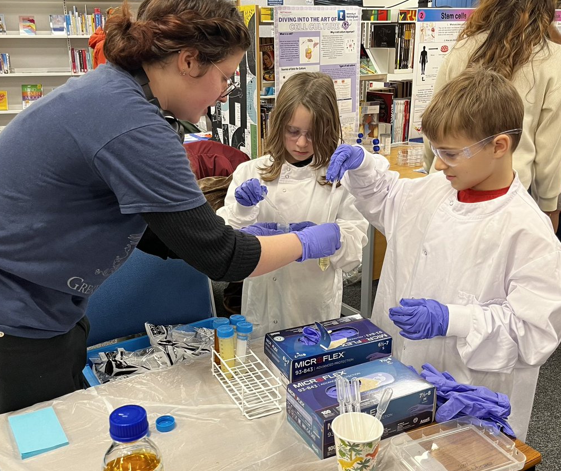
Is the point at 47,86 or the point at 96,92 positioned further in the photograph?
the point at 47,86

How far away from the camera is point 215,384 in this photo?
1.26 metres

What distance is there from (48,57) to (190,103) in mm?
7056

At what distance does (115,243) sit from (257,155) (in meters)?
2.17

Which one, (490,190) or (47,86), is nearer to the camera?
(490,190)

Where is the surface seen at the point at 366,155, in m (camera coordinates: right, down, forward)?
(0.26, -0.24, 1.67)

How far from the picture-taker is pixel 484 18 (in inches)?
86.1

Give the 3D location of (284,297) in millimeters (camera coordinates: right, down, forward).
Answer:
(15, 227, 2047)

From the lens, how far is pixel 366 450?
891 millimetres

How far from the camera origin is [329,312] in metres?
2.05

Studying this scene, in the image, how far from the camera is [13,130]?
3.51ft

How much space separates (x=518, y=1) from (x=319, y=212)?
112 cm

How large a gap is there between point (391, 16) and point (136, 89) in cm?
340

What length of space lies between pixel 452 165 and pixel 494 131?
0.13 metres

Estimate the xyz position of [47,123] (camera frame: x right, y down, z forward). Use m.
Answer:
(-0.44, -0.21, 1.03)

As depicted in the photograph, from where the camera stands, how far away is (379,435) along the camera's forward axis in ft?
2.99

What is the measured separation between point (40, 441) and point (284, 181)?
1.20 metres

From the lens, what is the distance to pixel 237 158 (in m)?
3.22

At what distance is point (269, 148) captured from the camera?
2.00 meters

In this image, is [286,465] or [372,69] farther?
[372,69]

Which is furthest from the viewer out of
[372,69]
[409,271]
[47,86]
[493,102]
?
[47,86]

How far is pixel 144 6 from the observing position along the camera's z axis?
112 cm

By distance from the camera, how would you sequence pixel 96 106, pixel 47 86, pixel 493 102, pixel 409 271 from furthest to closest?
pixel 47 86
pixel 409 271
pixel 493 102
pixel 96 106
